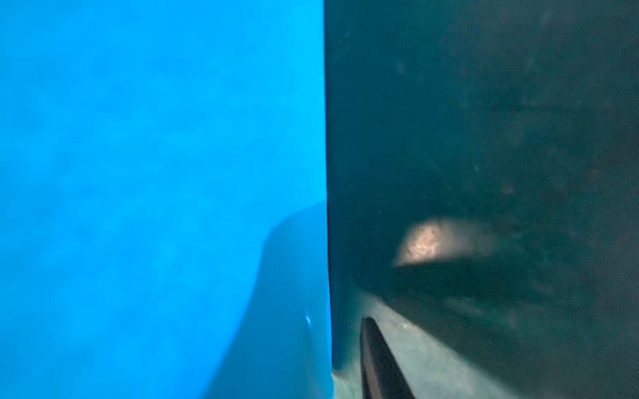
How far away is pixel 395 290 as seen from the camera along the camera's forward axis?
0.105 m

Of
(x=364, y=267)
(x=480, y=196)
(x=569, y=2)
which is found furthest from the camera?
(x=364, y=267)

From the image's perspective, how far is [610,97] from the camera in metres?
0.057

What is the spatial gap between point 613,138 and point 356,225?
0.075 m

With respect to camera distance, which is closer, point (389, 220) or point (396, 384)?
point (396, 384)

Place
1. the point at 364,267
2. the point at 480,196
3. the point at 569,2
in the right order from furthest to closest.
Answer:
the point at 364,267 > the point at 480,196 > the point at 569,2

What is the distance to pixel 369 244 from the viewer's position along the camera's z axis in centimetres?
10.6

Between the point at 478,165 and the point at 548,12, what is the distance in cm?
3.7

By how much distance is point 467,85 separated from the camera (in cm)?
7.2

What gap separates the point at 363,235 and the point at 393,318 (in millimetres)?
35

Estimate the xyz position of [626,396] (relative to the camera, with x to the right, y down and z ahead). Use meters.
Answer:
(0.083, 0.050, 0.072)

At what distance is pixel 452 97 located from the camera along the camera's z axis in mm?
75

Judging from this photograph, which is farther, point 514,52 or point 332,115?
point 332,115

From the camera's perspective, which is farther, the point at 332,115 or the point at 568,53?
the point at 332,115

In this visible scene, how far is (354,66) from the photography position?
3.45 inches

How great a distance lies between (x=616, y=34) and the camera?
5.4 cm

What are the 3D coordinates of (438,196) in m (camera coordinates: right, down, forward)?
(0.039, -0.001, 0.085)

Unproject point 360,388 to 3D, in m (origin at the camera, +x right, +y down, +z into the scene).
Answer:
(0.020, 0.087, 0.133)

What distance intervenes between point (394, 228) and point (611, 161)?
58 millimetres

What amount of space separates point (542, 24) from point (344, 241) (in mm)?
87

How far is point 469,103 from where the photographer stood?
2.87 inches

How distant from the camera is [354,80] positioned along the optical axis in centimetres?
8.9
